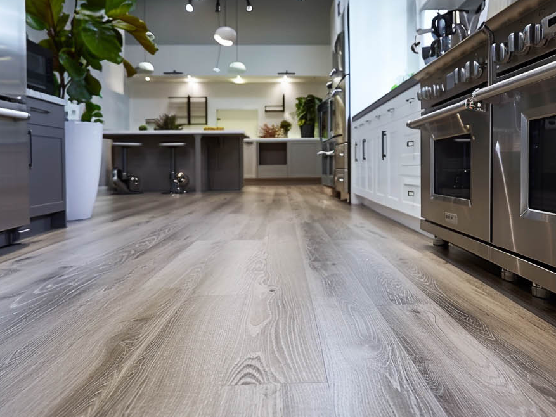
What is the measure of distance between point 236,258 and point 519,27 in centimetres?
126

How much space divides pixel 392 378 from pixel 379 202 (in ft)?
8.94

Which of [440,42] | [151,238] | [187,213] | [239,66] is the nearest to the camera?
[440,42]

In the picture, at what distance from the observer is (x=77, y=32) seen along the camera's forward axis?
10.3ft

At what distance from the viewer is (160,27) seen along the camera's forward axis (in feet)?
30.9

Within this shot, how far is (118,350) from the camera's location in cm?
100

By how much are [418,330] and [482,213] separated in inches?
25.1

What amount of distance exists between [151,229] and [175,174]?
4.01 meters

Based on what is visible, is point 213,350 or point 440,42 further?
point 440,42

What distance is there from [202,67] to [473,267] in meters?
8.74

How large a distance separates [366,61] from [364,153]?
3.75 ft

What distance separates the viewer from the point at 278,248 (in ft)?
7.21

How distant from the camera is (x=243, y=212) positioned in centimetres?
391

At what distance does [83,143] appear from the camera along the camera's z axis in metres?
3.24

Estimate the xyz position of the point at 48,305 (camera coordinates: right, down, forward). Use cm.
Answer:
(-59, 25, 134)

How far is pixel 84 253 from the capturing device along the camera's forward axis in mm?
2125

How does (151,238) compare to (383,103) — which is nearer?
(151,238)

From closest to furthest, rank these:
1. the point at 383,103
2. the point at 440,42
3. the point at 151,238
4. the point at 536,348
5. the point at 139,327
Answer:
the point at 536,348, the point at 139,327, the point at 440,42, the point at 151,238, the point at 383,103

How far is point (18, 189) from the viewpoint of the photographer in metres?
2.32

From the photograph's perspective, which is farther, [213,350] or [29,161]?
[29,161]

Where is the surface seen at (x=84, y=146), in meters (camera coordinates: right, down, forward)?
(-1.22, -0.40, 3.24)

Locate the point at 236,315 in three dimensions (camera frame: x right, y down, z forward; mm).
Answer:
(-98, 258, 1209)

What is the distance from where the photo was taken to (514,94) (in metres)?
1.29
